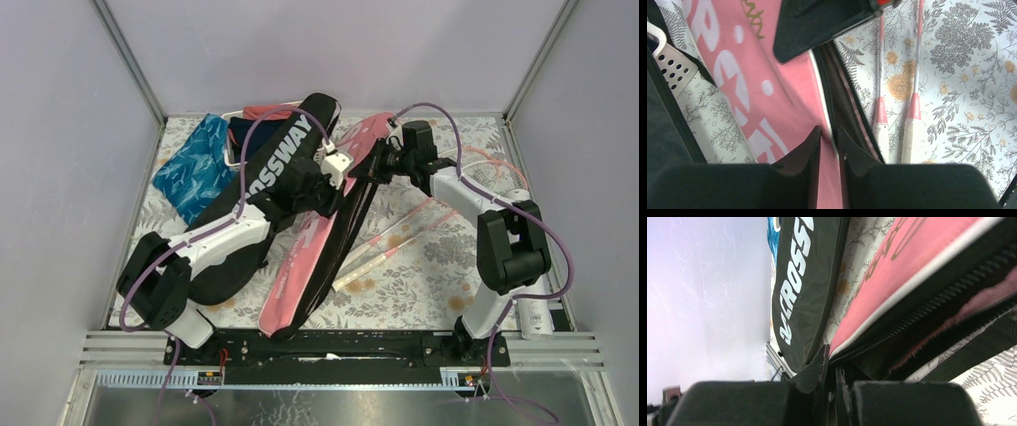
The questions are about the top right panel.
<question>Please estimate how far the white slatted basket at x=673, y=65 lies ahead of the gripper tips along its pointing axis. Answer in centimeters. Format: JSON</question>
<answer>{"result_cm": 12.6}</answer>
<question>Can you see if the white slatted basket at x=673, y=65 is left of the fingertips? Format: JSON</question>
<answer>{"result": true}</answer>
